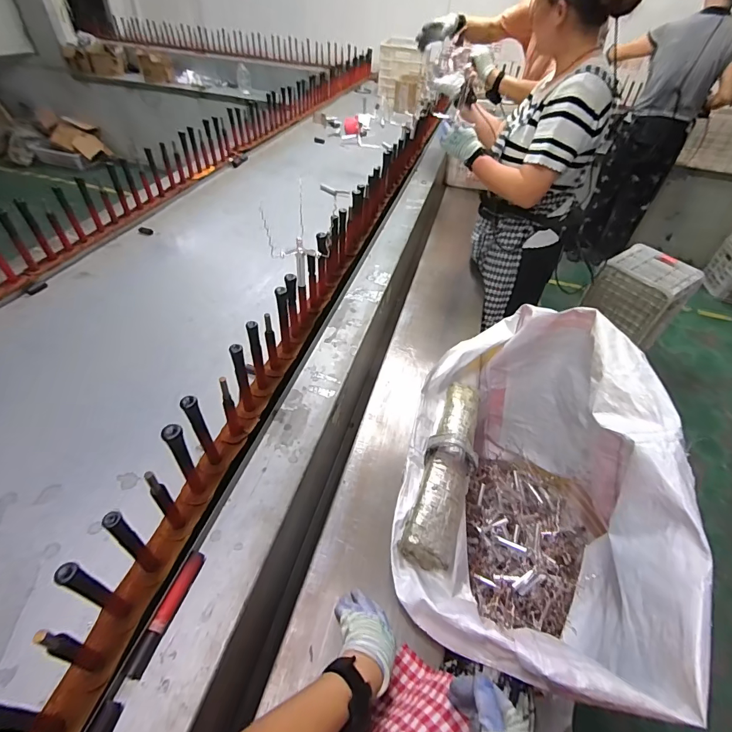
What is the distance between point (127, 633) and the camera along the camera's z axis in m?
0.429

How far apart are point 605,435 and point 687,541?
0.723 feet

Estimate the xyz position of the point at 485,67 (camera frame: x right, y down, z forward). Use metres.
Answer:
(0.453, -1.126, 1.452)

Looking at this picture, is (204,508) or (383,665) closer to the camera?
(383,665)

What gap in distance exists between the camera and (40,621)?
0.459 meters

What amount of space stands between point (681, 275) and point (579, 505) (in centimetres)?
134.7

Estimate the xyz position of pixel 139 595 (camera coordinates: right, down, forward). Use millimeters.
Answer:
(-267, 270, 454)

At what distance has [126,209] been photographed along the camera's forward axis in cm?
108.5

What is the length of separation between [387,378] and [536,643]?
1.997 feet

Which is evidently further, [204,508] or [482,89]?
[482,89]

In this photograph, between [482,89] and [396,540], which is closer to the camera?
[396,540]

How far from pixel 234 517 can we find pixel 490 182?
3.604 feet

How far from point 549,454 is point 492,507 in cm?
23.8

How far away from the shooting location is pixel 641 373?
0.732 m

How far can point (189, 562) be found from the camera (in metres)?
0.491

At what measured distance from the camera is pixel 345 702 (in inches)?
16.93

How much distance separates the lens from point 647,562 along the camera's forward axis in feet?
1.968

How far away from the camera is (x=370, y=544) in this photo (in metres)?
0.704

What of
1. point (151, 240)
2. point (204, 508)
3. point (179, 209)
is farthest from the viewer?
point (179, 209)

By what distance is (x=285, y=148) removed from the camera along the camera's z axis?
1.614m

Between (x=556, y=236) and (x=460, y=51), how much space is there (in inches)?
34.19

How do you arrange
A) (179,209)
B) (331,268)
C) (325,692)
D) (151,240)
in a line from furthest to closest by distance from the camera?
(179,209), (151,240), (331,268), (325,692)

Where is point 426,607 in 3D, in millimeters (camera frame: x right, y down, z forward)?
(93, 369, 587)
